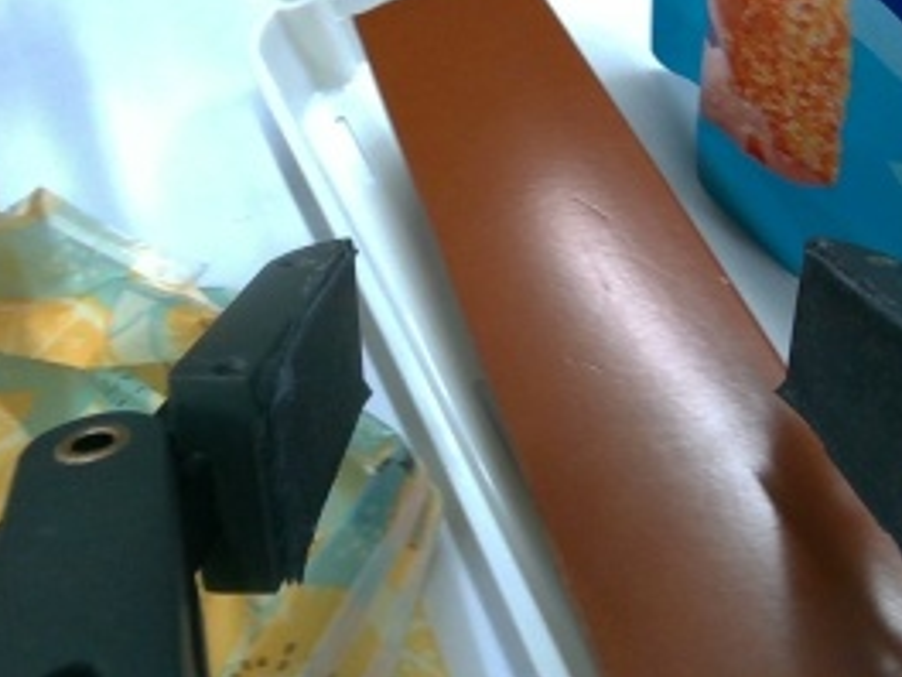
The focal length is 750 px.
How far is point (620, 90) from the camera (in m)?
0.24
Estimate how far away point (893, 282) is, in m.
0.09
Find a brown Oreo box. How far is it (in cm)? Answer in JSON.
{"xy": [736, 572], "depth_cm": 11.3}
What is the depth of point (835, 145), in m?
0.16
